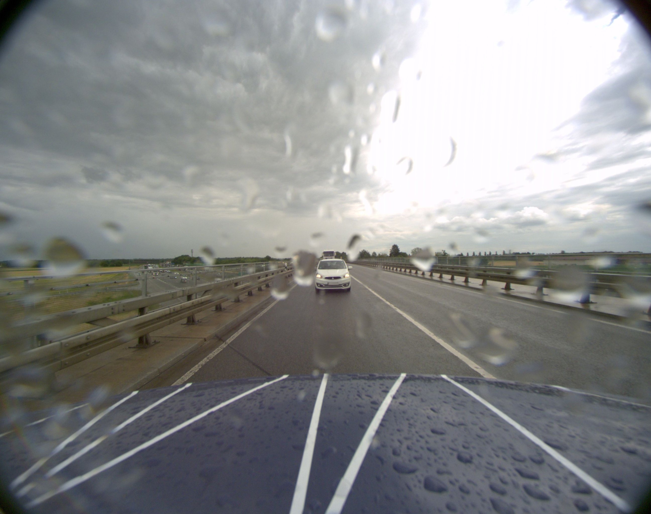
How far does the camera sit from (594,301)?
6.92 m

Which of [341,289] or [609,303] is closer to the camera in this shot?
[609,303]

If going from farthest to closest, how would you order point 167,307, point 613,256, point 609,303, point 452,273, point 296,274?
1. point 296,274
2. point 452,273
3. point 613,256
4. point 609,303
5. point 167,307

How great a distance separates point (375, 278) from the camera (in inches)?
659

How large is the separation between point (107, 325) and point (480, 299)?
9.99 meters

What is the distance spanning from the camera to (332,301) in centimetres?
856

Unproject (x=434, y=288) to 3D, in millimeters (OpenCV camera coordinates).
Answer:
(5299, 1403, 11222)

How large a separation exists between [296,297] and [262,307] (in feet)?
7.00

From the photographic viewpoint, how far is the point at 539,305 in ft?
22.0

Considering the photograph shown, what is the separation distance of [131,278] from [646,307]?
1083 cm

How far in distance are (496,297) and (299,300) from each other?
289 inches

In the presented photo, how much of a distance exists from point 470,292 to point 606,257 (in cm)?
461

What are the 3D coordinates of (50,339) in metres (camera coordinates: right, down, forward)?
(-3.08, 0.89, 2.55)

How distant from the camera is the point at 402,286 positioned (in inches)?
484

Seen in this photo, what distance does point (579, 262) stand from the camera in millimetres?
9246

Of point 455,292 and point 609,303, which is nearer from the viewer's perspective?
point 609,303

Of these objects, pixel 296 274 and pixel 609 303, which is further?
pixel 296 274

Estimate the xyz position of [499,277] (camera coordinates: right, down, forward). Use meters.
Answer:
(6.73, 0.72, 8.90)

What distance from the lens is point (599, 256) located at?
8.51 meters

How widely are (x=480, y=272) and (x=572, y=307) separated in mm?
4158

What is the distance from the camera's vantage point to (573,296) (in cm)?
624

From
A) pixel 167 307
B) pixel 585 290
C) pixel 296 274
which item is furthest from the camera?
pixel 296 274

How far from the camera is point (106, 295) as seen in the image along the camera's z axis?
14.0 feet
